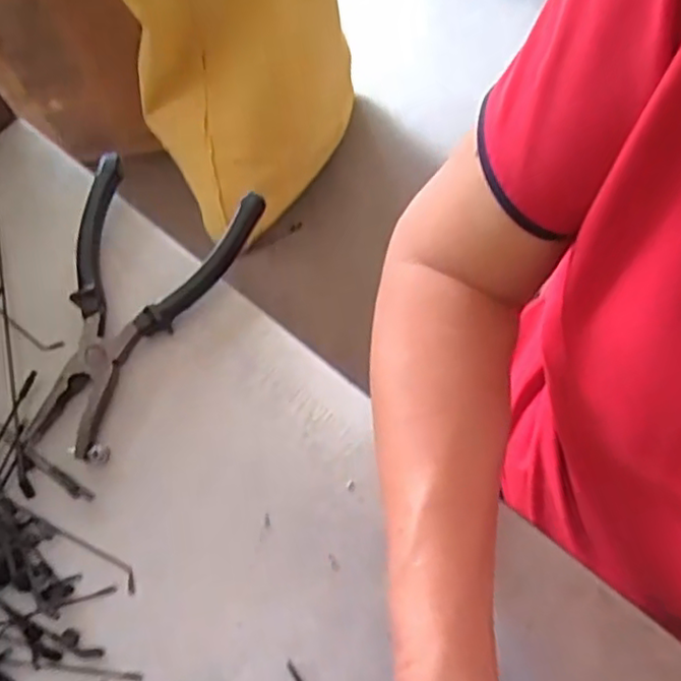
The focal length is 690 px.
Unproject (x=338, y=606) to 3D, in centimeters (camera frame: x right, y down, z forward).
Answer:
(-0.1, 12.8, 33.1)

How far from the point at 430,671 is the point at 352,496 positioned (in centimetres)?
12.4

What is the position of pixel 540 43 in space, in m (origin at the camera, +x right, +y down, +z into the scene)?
(0.074, -0.110, 0.253)

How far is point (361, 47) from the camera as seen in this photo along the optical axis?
1.356 metres

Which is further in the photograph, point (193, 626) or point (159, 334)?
point (159, 334)

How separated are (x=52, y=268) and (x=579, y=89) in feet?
1.010

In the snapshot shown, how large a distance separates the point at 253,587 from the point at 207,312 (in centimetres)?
15.3

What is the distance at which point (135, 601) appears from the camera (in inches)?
13.29

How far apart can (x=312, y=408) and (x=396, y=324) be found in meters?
0.082

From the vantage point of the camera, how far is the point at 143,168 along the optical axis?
53.36 inches

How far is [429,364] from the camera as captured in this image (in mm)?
300

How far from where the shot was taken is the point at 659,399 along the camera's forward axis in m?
0.264

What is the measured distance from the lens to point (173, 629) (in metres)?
0.332

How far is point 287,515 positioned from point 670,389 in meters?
0.191

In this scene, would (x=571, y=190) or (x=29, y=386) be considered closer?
(x=571, y=190)

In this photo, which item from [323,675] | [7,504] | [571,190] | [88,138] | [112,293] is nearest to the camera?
[571,190]

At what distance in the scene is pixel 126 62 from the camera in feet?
3.730

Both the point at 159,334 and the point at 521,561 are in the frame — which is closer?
the point at 521,561

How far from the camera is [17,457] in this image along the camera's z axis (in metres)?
0.363

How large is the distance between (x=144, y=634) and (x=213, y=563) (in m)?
0.045

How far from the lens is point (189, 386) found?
381 mm

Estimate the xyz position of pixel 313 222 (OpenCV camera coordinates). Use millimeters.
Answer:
(-51, -224, 1295)

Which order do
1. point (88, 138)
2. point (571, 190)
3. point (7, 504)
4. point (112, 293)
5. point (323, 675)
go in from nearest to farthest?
1. point (571, 190)
2. point (323, 675)
3. point (7, 504)
4. point (112, 293)
5. point (88, 138)
